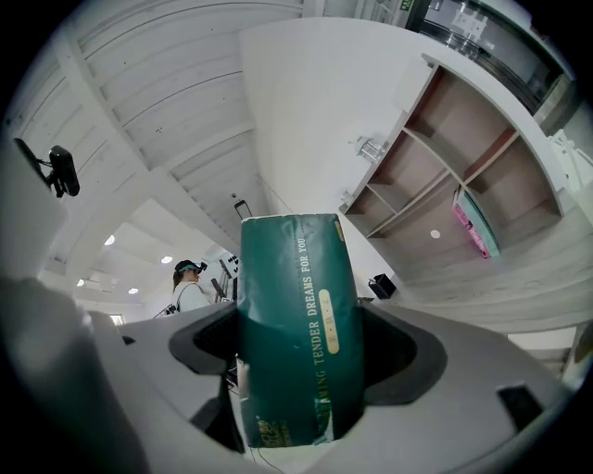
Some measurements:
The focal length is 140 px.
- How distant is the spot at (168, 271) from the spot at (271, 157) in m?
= 7.19
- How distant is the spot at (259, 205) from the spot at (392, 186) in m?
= 2.71
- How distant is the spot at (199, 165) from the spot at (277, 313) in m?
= 2.00
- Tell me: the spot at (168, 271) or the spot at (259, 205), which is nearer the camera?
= spot at (259, 205)
